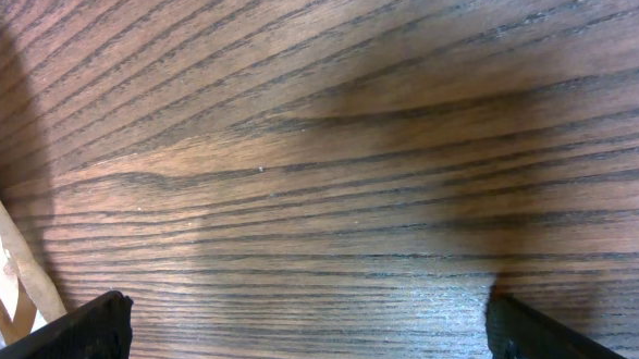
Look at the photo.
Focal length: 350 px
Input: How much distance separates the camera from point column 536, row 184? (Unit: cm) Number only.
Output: 8.4
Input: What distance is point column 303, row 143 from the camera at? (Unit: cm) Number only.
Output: 10.2
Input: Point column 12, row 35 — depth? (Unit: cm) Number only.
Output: 13.1
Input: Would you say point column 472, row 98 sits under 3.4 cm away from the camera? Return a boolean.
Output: false
